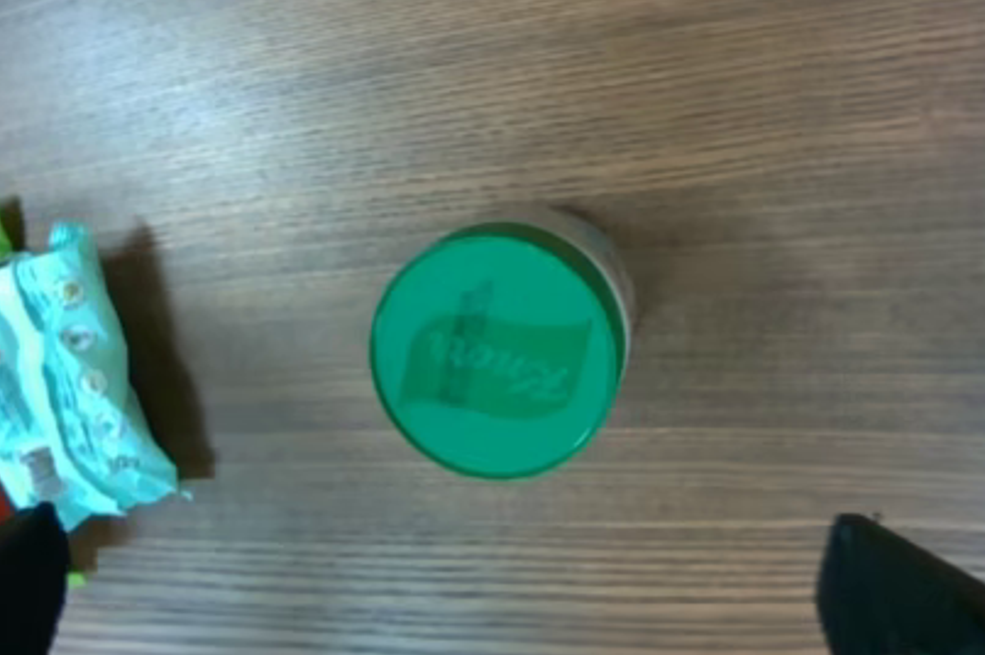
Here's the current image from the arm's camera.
Measured left/right from the fingertips, the pale teal plastic packet at pixel (23, 311) sits 0.163 metres left.
Looking down the gripper's axis, the fingertips are behind the pale teal plastic packet at pixel (23, 311) by 0.195 metres.
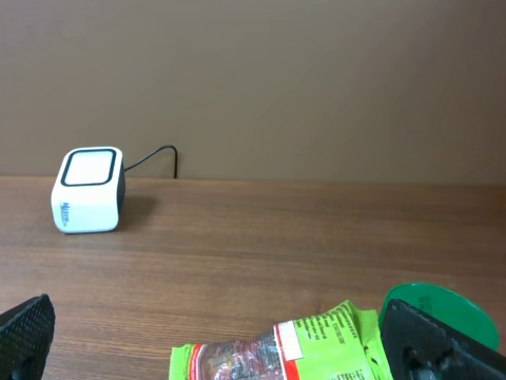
Measured left/right from the fingertips, the green snack packet at pixel (320, 347) sits 0.069 metres right.
Looking down the gripper's axis, the fingertips are behind the green snack packet at pixel (320, 347) by 0.093 metres.
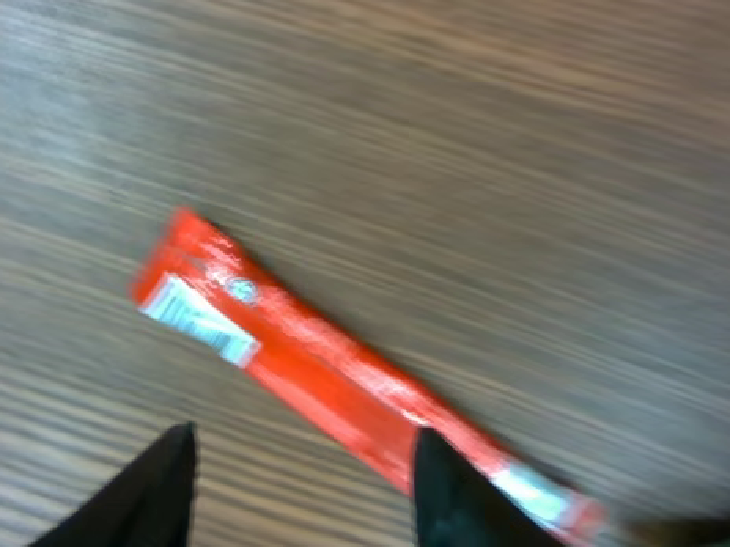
Measured left/right from the fingertips, the packet at pixel (205, 290) sits 0.031 metres left.
Looking down the gripper's axis, the fingertips are behind the packet at pixel (205, 290) by 0.070 metres.
